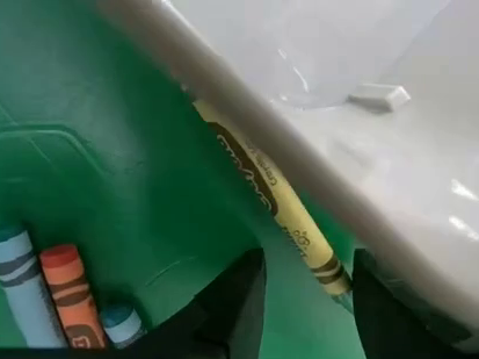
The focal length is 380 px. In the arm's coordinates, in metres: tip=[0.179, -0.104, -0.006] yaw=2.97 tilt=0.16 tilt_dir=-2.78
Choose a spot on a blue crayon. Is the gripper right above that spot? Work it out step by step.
Blue crayon: at (9, 250)
Going straight down, the gripper lands at: (316, 270)
Gap right in the picture ≈ -0.077 m
Gap up in the picture ≈ 0.012 m
Picture right, in the arm's axes = (cos(yaw), sin(yaw)) = (cos(2.97), sin(2.97)) = (-0.985, 0.171)
Picture up, in the arm's axes = (-sin(yaw), cos(yaw)) = (-0.171, -0.985)
Move = gap right × picture right + gap up × picture up = -0.077 × (-0.985, 0.171) + 0.012 × (-0.171, -0.985) = (0.074, -0.025) m
Goal = tip + move = (0.179, -0.104) + (0.074, -0.025) = (0.253, -0.129) m
Length of the move = √(0.074² + (-0.025)²) = 0.078 m
Lined up (within 0.02 m)? 0.078 ≥ 0.02, so no
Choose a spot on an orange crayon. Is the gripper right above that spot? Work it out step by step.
Orange crayon: at (58, 257)
Going straight down, the gripper lands at: (316, 270)
Gap right in the picture ≈ -0.067 m
Gap up in the picture ≈ 0.009 m
Picture right, in the arm's axes = (cos(yaw), sin(yaw)) = (cos(2.97), sin(2.97)) = (-0.985, 0.171)
Picture up, in the arm's axes = (-sin(yaw), cos(yaw)) = (-0.171, -0.985)
Move = gap right × picture right + gap up × picture up = -0.067 × (-0.985, 0.171) + 0.009 × (-0.171, -0.985) = (0.064, -0.020) m
Goal = tip + move = (0.179, -0.104) + (0.064, -0.020) = (0.243, -0.124) m
Length of the move = √(0.064² + (-0.020)²) = 0.067 m
Lined up (within 0.02 m)? 0.067 ≥ 0.02, so no
